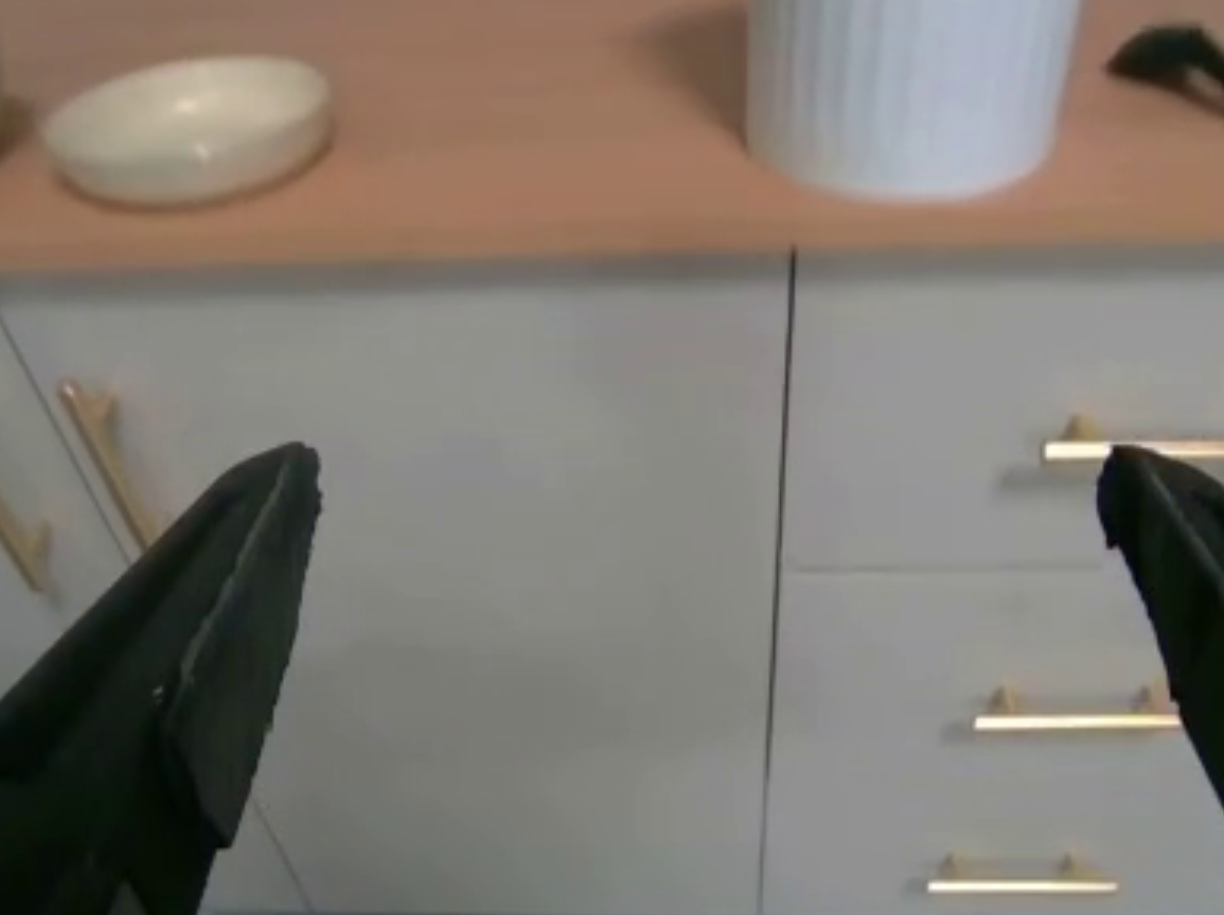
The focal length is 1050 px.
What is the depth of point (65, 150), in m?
0.437
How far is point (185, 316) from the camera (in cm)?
47.1
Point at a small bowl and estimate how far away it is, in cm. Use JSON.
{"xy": [154, 115], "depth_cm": 50.1}
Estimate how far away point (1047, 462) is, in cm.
49.7
